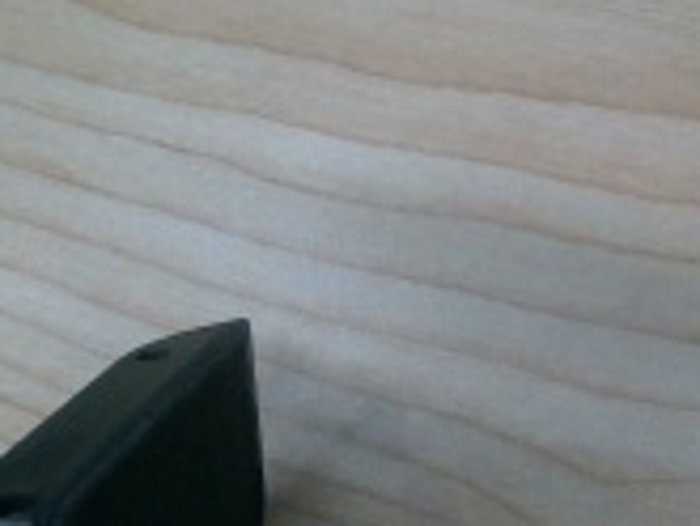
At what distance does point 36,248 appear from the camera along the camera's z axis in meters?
0.129

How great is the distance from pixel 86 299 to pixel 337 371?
3.4 centimetres

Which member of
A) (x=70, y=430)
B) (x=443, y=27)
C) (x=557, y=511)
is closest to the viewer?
(x=70, y=430)

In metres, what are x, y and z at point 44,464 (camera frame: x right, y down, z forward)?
(-0.021, 0.014, 0.068)

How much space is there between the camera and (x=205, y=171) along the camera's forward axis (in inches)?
5.17

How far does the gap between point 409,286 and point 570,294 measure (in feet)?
0.066

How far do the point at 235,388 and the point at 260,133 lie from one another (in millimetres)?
54

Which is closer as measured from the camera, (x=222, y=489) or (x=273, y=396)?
(x=222, y=489)

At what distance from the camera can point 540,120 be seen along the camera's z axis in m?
0.126

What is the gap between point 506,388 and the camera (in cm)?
10.6

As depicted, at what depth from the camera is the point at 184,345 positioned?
0.285 feet

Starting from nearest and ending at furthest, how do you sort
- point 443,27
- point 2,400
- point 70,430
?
point 70,430 → point 2,400 → point 443,27

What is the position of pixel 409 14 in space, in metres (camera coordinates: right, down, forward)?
(0.009, -0.037, 0.141)

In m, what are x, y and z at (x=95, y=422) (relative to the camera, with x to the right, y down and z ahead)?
(-0.019, 0.012, 0.074)

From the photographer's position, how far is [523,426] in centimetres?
10.3

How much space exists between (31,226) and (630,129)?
0.080 meters

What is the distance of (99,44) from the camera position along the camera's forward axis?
14.8cm

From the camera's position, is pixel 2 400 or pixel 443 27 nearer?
pixel 2 400

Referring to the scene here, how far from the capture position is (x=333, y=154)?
12.9 cm

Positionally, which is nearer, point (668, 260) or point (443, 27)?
point (668, 260)

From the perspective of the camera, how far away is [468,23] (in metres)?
0.138

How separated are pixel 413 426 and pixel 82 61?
0.252 ft

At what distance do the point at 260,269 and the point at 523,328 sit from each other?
34 mm
